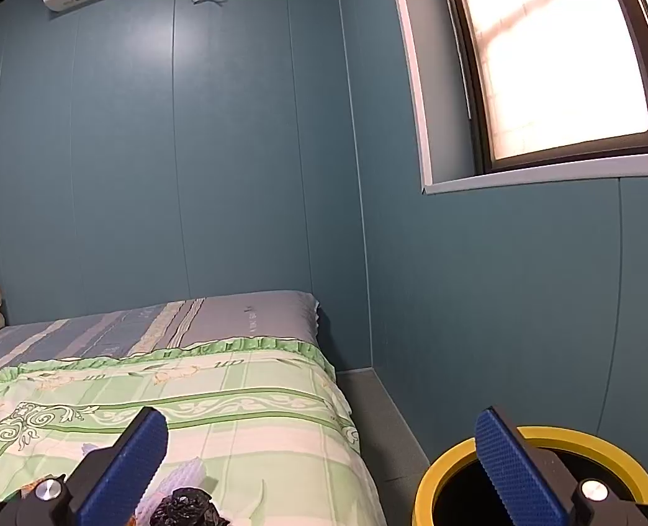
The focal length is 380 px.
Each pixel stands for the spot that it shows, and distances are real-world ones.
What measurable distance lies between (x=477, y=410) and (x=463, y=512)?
43.9 cm

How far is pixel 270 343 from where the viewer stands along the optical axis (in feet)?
3.203

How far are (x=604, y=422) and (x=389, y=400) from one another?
4.124 feet

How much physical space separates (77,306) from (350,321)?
1.452 meters

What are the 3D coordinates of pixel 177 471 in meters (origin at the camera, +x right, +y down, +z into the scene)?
(-0.196, 0.273, 0.427)

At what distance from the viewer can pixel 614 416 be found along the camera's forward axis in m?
0.353

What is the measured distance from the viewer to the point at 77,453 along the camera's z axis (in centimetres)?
46.9

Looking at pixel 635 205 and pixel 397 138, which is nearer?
pixel 635 205

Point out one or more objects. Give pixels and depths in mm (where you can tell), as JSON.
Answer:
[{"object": "window", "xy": [603, 22]}, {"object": "black wad", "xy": [187, 515], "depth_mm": 291}]

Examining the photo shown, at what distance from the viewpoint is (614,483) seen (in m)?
0.281

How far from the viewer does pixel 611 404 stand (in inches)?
14.29

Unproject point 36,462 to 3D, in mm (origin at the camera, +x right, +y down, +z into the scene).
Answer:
(-475, 311, 429)

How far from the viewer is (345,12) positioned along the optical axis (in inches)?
63.09

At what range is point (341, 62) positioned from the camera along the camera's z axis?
1.721m

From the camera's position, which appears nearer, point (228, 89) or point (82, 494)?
point (82, 494)

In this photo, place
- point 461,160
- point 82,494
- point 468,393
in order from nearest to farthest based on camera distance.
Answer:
point 82,494 < point 468,393 < point 461,160

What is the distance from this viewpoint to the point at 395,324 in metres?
1.427

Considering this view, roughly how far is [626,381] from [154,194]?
1.877 meters
